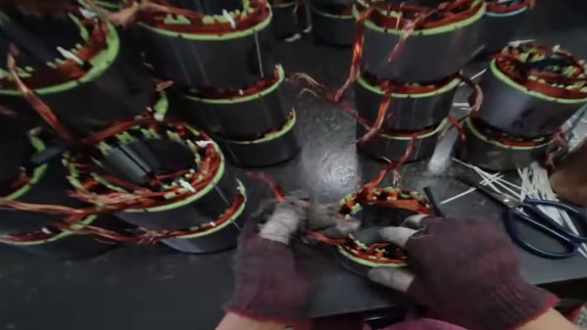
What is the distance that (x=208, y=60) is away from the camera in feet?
1.128

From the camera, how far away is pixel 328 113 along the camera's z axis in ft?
1.837

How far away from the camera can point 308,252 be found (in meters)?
0.275

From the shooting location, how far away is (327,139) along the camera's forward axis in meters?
0.519

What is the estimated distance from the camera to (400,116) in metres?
0.374

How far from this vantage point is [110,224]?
0.371m

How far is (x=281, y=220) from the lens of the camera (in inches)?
10.53

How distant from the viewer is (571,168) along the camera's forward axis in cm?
35.3

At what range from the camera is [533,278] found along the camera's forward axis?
0.948 ft
